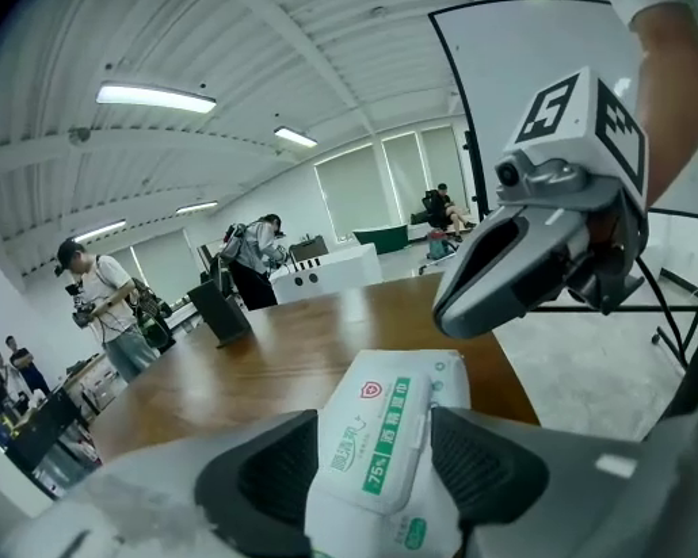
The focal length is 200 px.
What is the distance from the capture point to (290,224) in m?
5.03

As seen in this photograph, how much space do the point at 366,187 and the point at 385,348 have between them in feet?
15.04

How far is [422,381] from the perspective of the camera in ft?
0.42

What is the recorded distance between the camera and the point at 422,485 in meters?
0.07

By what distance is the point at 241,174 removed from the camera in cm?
408.0

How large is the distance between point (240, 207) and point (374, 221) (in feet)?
11.53

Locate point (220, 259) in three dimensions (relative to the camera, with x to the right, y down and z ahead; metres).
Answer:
(-0.990, -0.169, 1.479)

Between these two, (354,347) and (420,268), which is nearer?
(354,347)

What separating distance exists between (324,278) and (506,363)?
6.797 ft

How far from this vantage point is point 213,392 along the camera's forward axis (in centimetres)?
28.5

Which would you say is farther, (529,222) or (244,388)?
(244,388)

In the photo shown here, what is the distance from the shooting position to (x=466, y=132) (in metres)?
0.60

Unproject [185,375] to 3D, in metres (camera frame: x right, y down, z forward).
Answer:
(-0.379, 0.206, 0.373)

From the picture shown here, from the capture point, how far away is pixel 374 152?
13.080 feet

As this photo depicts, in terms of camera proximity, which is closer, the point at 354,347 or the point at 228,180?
the point at 354,347

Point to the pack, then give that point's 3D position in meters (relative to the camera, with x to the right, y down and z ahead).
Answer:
(380, 455), at (0.016, 0.098, 0.089)

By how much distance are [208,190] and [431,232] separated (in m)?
4.69

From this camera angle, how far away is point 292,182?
460.0 centimetres
